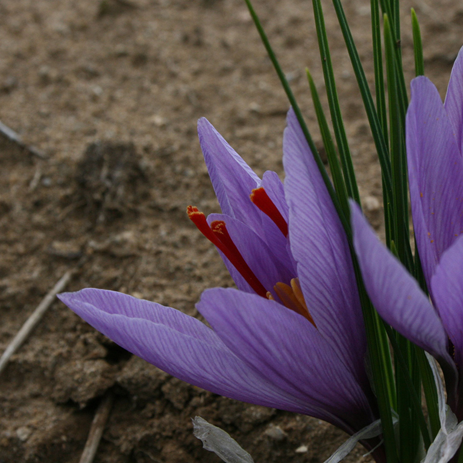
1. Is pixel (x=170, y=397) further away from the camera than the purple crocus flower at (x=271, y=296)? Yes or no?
yes
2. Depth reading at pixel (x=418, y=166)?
roughly 114 millimetres
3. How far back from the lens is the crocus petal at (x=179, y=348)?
roughly 117 millimetres
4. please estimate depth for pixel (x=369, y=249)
roughly 98 millimetres
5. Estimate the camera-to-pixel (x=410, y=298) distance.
roughly 102 millimetres
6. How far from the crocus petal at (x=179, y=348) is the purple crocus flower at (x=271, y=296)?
roughly 17 millimetres
